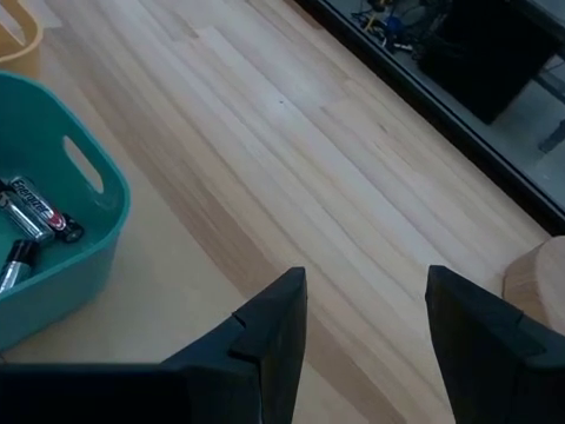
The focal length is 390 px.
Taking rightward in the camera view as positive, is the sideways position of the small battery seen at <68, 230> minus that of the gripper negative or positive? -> negative
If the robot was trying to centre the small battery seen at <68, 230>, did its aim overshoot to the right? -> yes
